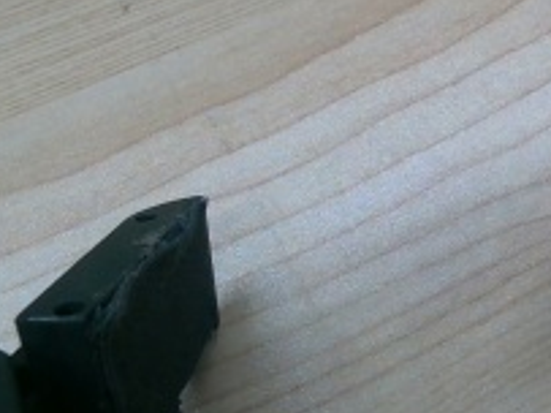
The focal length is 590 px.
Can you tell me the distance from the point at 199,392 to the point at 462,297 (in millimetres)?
47

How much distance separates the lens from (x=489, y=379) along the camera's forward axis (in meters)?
0.091

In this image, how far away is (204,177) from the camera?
119 mm

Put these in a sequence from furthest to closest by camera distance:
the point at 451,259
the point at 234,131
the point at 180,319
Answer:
1. the point at 234,131
2. the point at 451,259
3. the point at 180,319

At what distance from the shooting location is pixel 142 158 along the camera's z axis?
0.123m

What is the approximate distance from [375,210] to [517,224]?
2.7 cm

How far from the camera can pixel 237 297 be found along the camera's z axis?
0.347 feet

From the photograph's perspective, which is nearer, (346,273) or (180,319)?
(180,319)

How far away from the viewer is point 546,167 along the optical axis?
0.109 m

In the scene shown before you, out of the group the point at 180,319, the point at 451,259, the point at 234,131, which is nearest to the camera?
the point at 180,319

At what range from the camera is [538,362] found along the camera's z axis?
0.091 metres

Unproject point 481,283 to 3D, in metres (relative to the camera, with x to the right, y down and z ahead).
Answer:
(0.036, 0.014, 0.100)

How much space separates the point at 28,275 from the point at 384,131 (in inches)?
2.79

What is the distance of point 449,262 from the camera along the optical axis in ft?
0.337

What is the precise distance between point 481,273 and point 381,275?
0.018 meters

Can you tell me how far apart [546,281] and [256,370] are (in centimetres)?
5.3

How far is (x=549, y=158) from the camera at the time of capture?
0.110m

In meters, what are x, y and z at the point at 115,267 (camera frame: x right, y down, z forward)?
(-0.018, 0.007, 0.073)

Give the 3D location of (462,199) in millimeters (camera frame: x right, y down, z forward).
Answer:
(35, -1, 108)

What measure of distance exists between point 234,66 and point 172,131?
0.020 m

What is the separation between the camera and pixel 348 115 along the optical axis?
0.122 m

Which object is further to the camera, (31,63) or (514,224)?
(31,63)

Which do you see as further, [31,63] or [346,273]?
[31,63]
